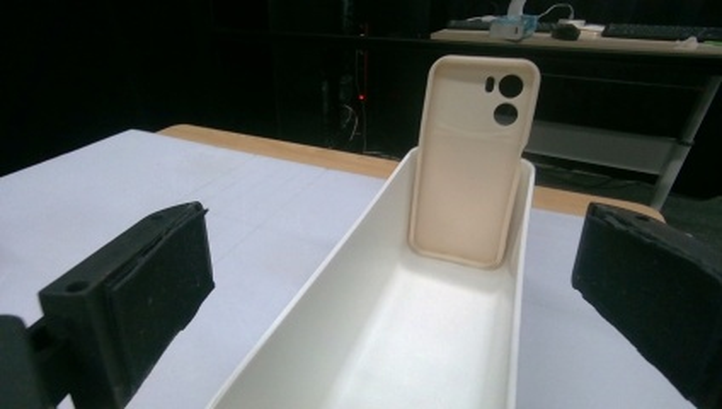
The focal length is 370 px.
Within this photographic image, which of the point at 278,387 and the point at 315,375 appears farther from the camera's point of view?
the point at 315,375

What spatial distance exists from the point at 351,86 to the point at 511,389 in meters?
2.121

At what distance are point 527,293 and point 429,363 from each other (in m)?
0.113

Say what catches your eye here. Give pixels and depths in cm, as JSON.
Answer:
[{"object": "cream phone case", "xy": [472, 162], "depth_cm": 30.7}, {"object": "long white bin", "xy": [314, 299], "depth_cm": 18.4}]

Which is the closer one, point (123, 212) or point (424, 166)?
point (424, 166)

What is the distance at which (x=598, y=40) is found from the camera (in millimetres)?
1108

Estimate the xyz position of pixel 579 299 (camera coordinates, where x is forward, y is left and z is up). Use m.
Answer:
(0.300, -0.179, -0.077)

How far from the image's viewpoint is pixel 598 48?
3.229 feet

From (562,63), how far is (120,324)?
1.143 meters

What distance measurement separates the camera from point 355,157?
583 mm

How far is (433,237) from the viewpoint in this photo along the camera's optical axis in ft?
1.107

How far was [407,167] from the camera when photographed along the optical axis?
0.977 ft

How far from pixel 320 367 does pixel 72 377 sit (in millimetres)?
165

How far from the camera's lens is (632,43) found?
105.6 cm

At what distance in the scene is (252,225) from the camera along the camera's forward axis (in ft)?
1.279

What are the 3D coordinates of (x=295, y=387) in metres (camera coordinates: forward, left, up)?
(0.186, 0.032, -0.093)

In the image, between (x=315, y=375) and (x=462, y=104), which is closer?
(x=315, y=375)

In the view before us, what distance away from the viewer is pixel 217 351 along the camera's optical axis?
0.257m
